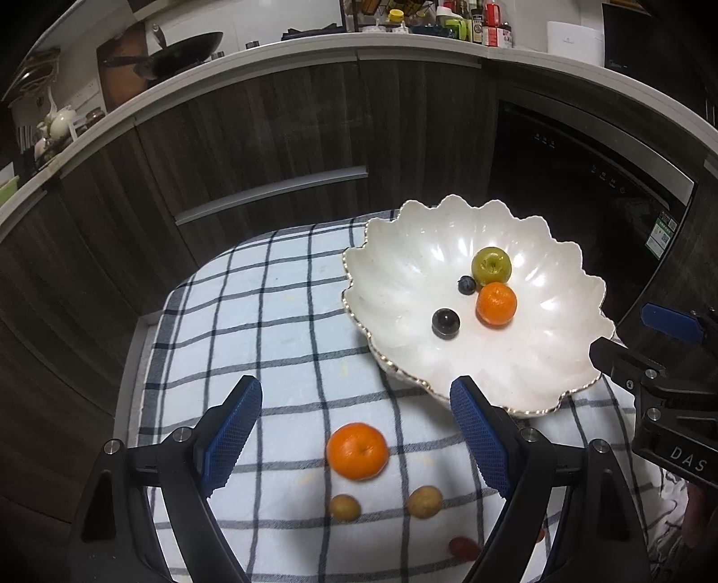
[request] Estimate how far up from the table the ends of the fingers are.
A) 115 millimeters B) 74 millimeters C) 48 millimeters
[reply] A
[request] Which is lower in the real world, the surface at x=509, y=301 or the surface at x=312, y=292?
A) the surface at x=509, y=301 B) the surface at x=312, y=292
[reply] B
